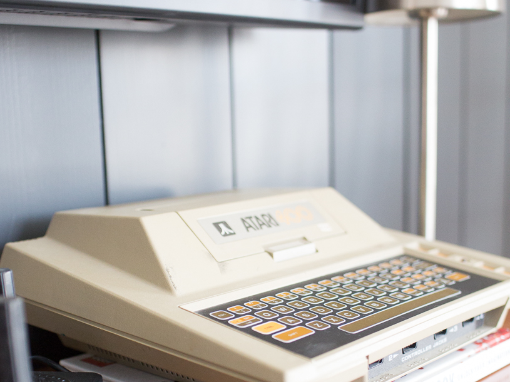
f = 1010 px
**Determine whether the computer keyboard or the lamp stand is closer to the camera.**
The computer keyboard is closer.

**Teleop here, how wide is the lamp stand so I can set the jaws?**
I'd put it at 1.3 centimetres.

